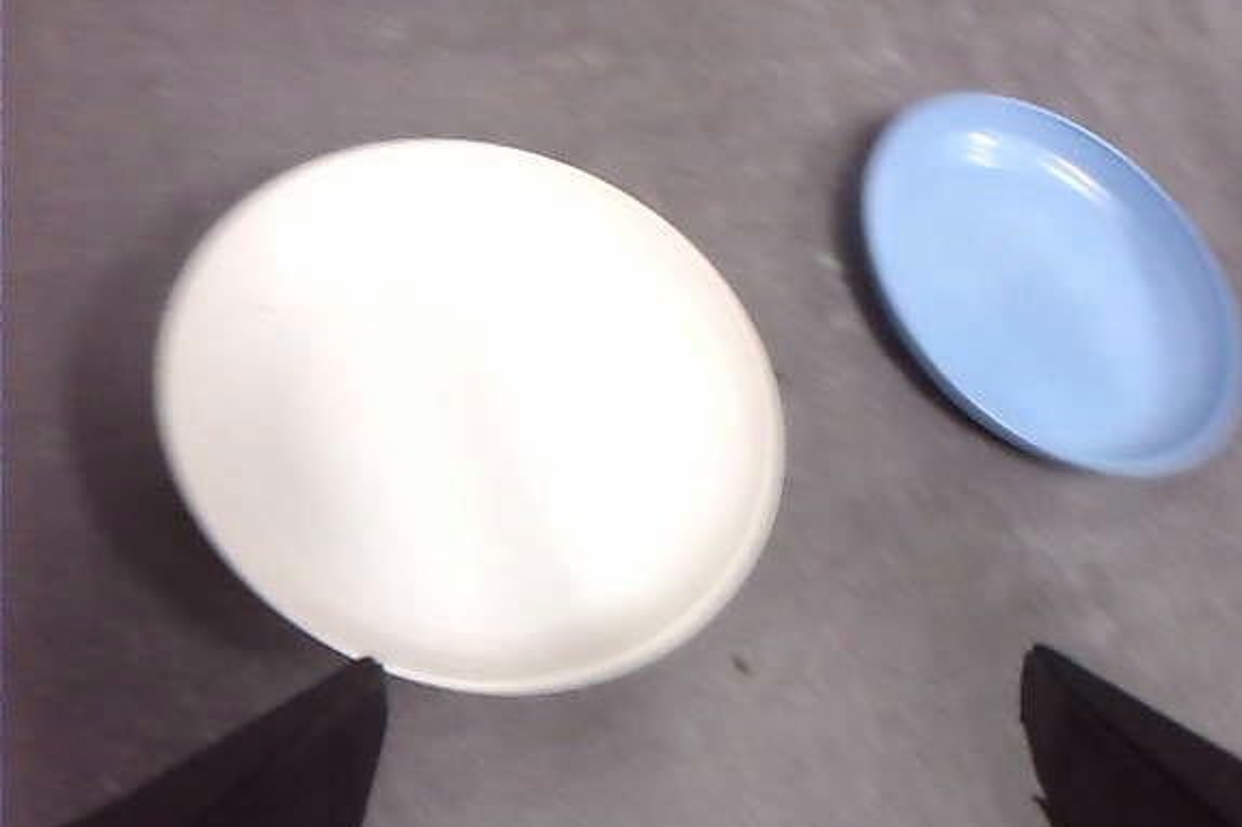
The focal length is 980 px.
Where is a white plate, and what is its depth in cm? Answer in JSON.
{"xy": [471, 413], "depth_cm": 34.8}
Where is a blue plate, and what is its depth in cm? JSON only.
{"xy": [1057, 281], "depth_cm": 48.3}
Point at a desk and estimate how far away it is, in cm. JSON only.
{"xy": [865, 791], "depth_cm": 34.4}
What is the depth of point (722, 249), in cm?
42.4
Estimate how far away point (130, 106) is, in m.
0.35
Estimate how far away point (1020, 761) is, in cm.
37.0
